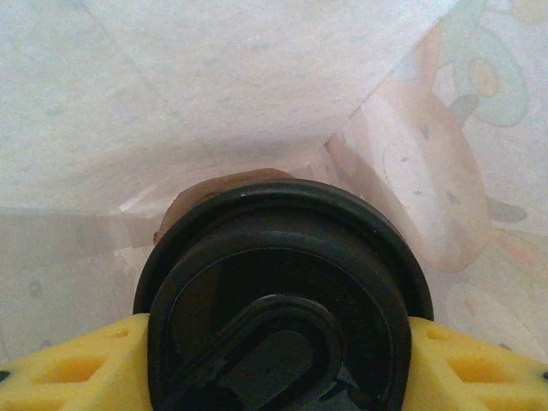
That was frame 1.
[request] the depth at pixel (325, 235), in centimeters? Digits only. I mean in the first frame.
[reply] 8.2
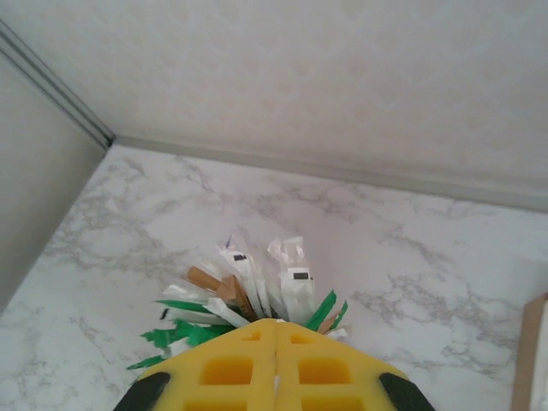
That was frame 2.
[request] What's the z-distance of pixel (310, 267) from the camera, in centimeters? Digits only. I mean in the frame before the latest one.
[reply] 8.2
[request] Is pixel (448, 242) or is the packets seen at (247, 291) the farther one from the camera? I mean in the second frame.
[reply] pixel (448, 242)
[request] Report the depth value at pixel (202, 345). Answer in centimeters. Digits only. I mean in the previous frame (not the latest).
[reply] 8.5
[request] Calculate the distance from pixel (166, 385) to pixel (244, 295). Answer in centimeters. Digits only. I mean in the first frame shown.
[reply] 3.0
